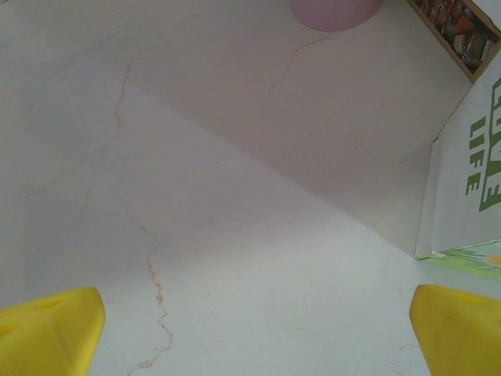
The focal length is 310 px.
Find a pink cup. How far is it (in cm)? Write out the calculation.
Position in the image: (318, 15)
Edges: (295, 15), (371, 15)
Size in the image = 371 - 295 = 76 px
Physical size ≈ 8.1 cm
Depth = focal length × physical size / size in the image = 310 × 8.1 / 76 = 33.0 cm
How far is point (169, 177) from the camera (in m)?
0.327
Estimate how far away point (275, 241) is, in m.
0.283
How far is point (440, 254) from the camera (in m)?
0.226
